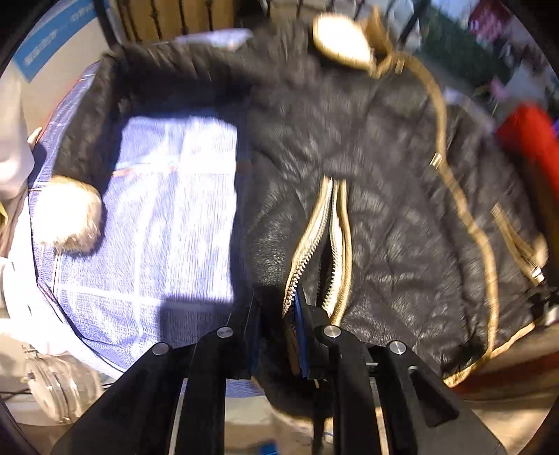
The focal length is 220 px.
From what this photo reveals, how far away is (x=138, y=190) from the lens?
209mm

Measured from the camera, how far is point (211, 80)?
18.0cm

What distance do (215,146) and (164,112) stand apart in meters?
0.10

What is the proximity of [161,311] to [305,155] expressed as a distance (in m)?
0.20

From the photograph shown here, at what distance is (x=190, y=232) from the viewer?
20.7cm

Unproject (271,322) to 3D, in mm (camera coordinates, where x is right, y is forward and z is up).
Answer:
(-4, 107, -46)

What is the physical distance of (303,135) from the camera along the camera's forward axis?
161mm

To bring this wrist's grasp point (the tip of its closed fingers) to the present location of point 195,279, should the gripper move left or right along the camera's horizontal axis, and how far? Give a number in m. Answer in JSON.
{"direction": "left", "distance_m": 0.081}

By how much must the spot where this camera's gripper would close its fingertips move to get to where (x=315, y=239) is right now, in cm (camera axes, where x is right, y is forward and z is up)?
(2.3, 0.2, 3.3)

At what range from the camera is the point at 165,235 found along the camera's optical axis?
204mm

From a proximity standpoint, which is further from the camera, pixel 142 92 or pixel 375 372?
pixel 142 92

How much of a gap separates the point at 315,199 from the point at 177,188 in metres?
0.16

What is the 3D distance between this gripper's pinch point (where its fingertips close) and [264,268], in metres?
0.02

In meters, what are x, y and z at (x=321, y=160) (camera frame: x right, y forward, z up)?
(0.033, 0.159, 0.060)

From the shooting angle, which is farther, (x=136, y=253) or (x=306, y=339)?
(x=136, y=253)

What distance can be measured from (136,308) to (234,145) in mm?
212

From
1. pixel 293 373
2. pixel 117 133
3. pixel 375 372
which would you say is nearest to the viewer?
pixel 375 372

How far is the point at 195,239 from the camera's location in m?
0.20

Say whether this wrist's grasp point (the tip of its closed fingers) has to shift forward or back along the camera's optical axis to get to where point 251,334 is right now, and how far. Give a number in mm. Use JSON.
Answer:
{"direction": "back", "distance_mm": 53}

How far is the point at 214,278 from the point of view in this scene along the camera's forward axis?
0.645 ft

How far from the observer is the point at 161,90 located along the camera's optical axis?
0.606 feet

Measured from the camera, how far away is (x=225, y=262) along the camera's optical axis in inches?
7.93

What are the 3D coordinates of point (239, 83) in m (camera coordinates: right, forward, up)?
(-0.042, 0.186, 0.164)

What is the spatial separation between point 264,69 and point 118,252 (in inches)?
9.90

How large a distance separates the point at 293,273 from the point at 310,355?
0.180 feet

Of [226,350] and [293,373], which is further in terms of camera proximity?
[293,373]

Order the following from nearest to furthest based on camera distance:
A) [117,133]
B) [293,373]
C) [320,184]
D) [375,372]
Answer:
[375,372]
[293,373]
[320,184]
[117,133]
